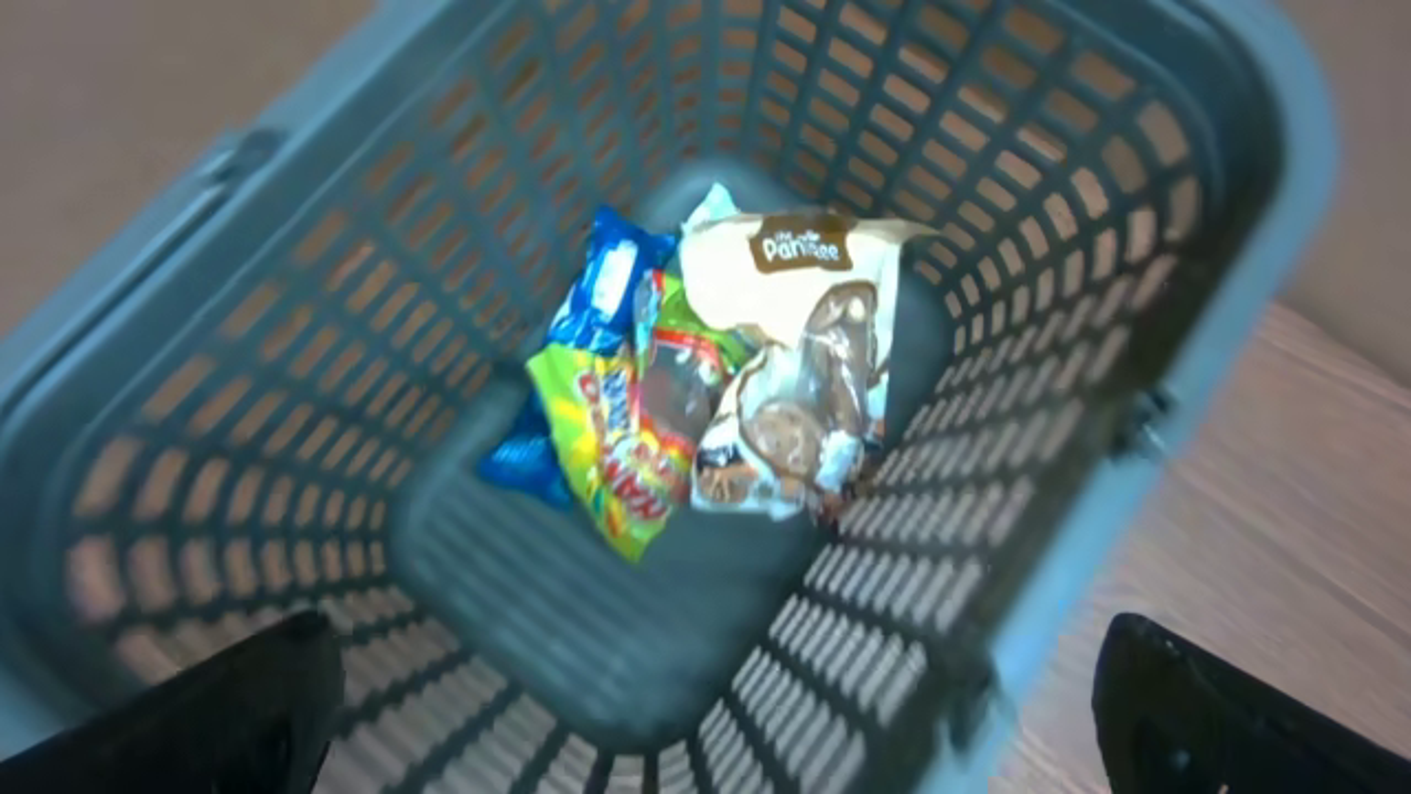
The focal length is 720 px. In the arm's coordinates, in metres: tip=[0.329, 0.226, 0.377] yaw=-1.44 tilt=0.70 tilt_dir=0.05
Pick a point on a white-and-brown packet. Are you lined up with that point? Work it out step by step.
White-and-brown packet: pixel (794, 331)
Spot straight below the gripper: (667, 593)
Offset right in the image ≈ 0.069 m
Offset up in the image ≈ 0.147 m
Image right, in the arm's axes = (cos(yaw), sin(yaw)) = (cos(-1.44), sin(-1.44)) = (0.130, -0.991)
Image up, in the arm's axes = (-sin(yaw), cos(yaw)) = (0.991, 0.130)
Move = offset right * image right + offset up * image up = 0.069 * (0.130, -0.991) + 0.147 * (0.991, 0.130) = (0.155, -0.049) m
Target = tip + move = (0.329, 0.226) + (0.155, -0.049) = (0.484, 0.177) m
Length of the move = sqrt(0.155^2 + (-0.049)^2) = 0.163 m
Lined up (within 0.02 m)? 0.163 >= 0.02, so no
